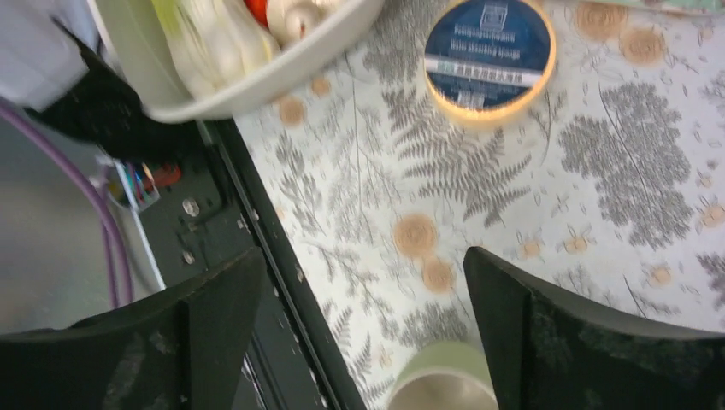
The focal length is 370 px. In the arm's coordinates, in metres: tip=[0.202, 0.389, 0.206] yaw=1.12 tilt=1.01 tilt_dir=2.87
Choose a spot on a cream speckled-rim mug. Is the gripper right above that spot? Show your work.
Cream speckled-rim mug: pixel (446, 365)
Where the gripper would land: (424, 251)
Gap right in the image ≈ 0.024 m
Gap up in the image ≈ -0.072 m
Image right, in the arm's axes = (cos(yaw), sin(yaw)) = (cos(1.12), sin(1.12)) = (0.436, 0.900)
Image up, in the arm's axes = (-sin(yaw), cos(yaw)) = (-0.900, 0.436)
Move = gap right × image right + gap up × image up = 0.024 × (0.436, 0.900) + (-0.072) × (-0.900, 0.436) = (0.075, -0.010) m
New position = tip + move = (0.202, 0.389) + (0.075, -0.010) = (0.277, 0.379) m
Length of the move = √(0.075² + (-0.010)²) = 0.076 m
Lined up (within 0.02 m)? 0.076 ≥ 0.02, so no
